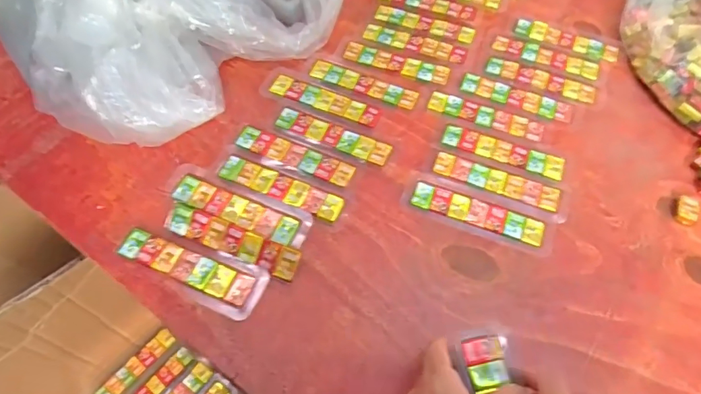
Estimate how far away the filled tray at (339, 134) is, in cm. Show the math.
Edge pixels: (278, 116), (388, 157)
True size ≈ 11.8 cm
Size in pixels = √((388 − 278)² + (157 − 116)²) = 117 px
Focal length ≈ 470 px
Depth = focal length × true size ÷ size in pixels = 470 × 11.8 ÷ 117 = 47.4 cm
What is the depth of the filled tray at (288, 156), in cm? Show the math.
Edge pixels: (238, 135), (351, 178)
True size ≈ 11.6 cm
Size in pixels = √((351 − 238)² + (178 − 135)²) = 121 px
Depth = focal length × true size ÷ size in pixels = 470 × 11.6 ÷ 121 = 45.1 cm
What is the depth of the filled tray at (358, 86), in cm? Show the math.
Edge pixels: (312, 66), (417, 102)
True size ≈ 12.0 cm
Size in pixels = √((417 − 312)² + (102 − 66)²) = 111 px
Depth = focal length × true size ÷ size in pixels = 470 × 12.0 ÷ 111 = 50.8 cm
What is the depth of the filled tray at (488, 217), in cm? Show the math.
Edge pixels: (409, 192), (551, 242)
True size ≈ 13.7 cm
Size in pixels = √((551 − 409)² + (242 − 192)²) = 151 px
Depth = focal length × true size ÷ size in pixels = 470 × 13.7 ÷ 151 = 42.6 cm
